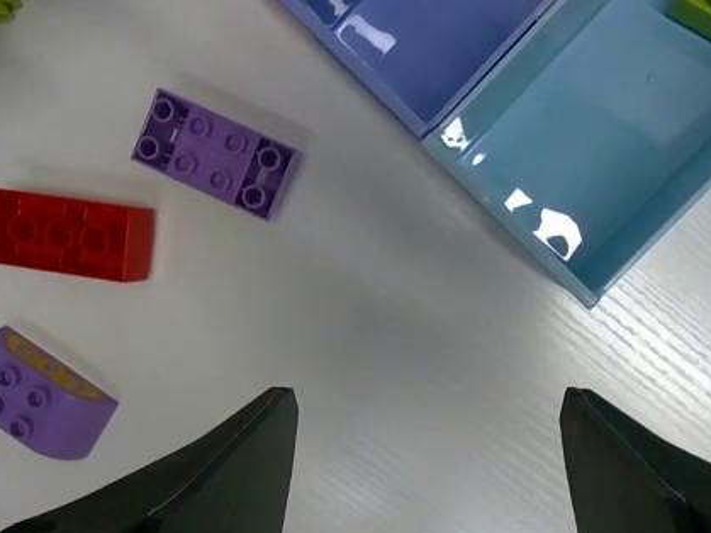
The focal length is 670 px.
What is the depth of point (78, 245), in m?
0.28
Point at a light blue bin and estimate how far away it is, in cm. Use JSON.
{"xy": [610, 119], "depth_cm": 26.8}
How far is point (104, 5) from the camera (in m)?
0.28
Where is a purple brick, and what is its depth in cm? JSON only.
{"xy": [22, 387], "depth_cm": 28.4}
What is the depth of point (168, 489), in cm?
8.8
